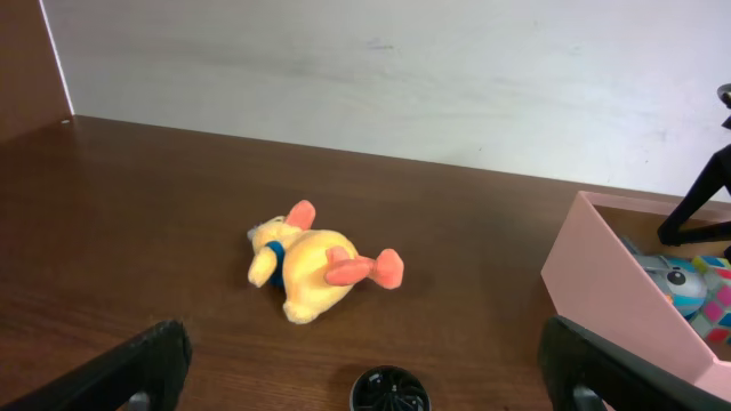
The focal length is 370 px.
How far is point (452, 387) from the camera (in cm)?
27.5
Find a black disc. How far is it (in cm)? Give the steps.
Pixel: (390, 389)
Endpoints: (352, 388), (423, 388)
Span in the image = 423 - 352 = 71 px
Real span ~ 4.7 cm
Depth = focal length * real span / span in the image = 370 * 4.7 / 71 = 24.5 cm
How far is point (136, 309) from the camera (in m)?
0.306
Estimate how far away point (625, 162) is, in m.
0.599
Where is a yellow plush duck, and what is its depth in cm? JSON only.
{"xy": [308, 260], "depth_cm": 29.9}
